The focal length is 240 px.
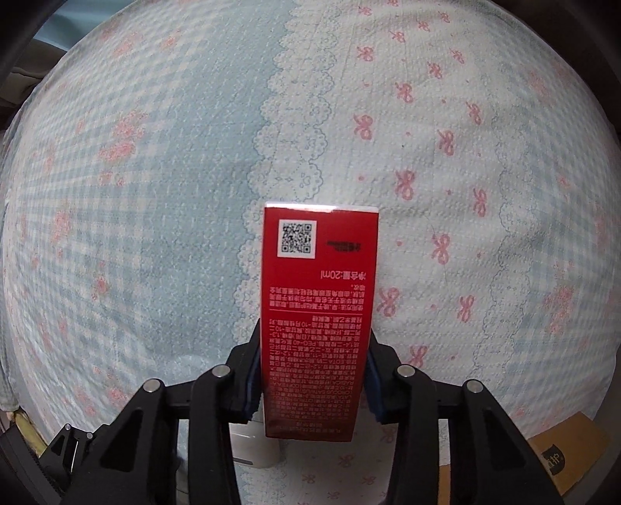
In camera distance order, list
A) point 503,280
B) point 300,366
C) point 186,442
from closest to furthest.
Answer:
point 300,366, point 503,280, point 186,442

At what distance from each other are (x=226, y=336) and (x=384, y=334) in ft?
0.282

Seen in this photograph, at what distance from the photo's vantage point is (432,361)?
0.378 feet

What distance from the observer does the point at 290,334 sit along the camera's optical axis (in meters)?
0.082

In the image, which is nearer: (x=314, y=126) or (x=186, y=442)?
(x=314, y=126)

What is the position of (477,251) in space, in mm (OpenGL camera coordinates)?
(92, 7, -108)

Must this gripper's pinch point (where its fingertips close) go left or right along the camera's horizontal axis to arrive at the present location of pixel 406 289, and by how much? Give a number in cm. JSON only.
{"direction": "right", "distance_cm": 4.8}

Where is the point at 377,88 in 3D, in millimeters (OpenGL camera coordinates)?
(39, 102, -105)

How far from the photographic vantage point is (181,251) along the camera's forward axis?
0.394 ft

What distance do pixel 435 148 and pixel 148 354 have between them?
0.221 metres

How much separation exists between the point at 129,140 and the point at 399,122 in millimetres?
178

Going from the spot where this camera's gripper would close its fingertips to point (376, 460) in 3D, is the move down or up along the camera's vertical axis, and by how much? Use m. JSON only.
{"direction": "down", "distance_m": 0.105}

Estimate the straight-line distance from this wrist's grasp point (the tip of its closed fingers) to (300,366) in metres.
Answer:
0.047

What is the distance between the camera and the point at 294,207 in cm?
7.8

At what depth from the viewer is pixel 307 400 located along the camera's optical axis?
84 mm

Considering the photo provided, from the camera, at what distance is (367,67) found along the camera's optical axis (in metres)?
0.104

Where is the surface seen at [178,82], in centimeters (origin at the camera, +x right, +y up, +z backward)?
(-9.2, 12.8, -11.0)

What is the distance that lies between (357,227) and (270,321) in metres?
0.044

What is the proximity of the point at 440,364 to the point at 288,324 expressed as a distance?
0.319 ft

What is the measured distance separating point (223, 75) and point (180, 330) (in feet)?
0.538

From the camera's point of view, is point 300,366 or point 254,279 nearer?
point 300,366

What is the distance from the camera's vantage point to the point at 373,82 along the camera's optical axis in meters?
0.105

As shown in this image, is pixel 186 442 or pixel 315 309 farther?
pixel 186 442

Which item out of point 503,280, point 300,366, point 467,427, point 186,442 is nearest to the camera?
point 467,427

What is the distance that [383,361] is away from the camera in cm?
8.1

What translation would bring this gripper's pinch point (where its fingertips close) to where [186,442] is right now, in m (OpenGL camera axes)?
(-0.103, -0.109, -0.005)

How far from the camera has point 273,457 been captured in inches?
4.71
